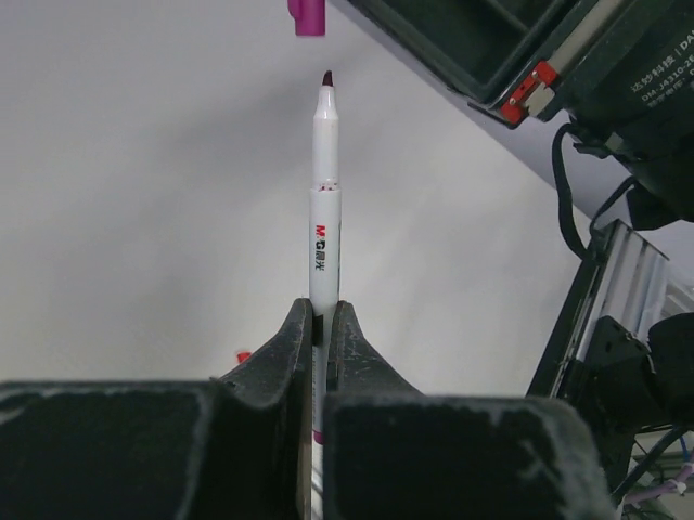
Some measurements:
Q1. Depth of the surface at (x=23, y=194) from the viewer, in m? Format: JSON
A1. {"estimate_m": 0.332}

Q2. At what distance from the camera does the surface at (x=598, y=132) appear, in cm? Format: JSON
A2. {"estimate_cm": 17.3}

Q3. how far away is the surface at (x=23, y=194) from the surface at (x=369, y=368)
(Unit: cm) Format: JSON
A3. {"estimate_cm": 36.5}

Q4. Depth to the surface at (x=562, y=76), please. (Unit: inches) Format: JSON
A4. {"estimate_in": 5.4}

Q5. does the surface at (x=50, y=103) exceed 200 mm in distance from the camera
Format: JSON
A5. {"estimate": true}

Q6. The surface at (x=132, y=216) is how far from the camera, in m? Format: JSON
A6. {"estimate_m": 0.356}

